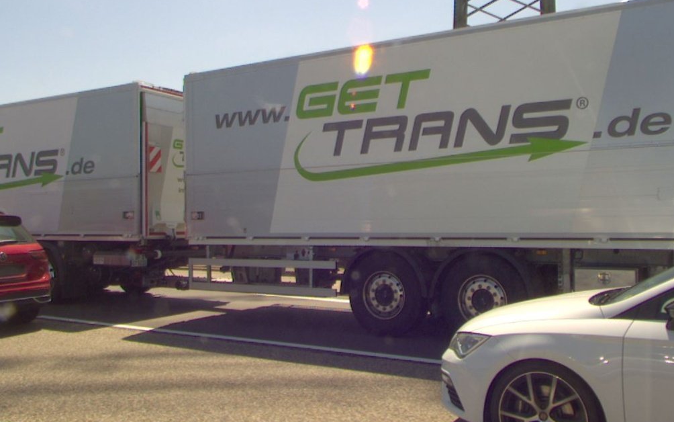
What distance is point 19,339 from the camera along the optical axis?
8.35 metres

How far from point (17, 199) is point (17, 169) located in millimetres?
537

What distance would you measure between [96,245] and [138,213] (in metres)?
1.44

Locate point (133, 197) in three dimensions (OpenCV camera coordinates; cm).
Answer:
(-322, -21, 1040)

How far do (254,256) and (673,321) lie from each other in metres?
7.24

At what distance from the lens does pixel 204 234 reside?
988 centimetres

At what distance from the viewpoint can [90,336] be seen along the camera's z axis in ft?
28.1

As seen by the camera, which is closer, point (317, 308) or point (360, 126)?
point (360, 126)

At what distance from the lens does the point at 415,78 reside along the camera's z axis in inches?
320

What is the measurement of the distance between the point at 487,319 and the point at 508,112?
3.51 m

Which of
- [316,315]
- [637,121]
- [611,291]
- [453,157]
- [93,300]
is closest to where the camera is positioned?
[611,291]

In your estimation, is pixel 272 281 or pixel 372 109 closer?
pixel 372 109

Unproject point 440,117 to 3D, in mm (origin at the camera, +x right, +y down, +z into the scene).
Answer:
(1250, -1077, 7943)

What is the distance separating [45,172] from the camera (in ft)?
39.4

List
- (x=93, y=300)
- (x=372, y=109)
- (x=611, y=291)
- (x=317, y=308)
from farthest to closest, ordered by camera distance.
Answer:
(x=93, y=300) → (x=317, y=308) → (x=372, y=109) → (x=611, y=291)

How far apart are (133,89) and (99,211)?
2.07 m

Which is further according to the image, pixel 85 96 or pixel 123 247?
pixel 123 247

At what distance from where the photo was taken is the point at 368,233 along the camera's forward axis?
27.7 feet

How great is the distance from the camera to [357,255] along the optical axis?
9104 mm

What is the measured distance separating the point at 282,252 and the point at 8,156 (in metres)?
6.31

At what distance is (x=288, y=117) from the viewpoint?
9.10 meters

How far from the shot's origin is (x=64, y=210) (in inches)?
457

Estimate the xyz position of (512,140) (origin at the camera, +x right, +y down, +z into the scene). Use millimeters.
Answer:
(1995, -765, 7493)
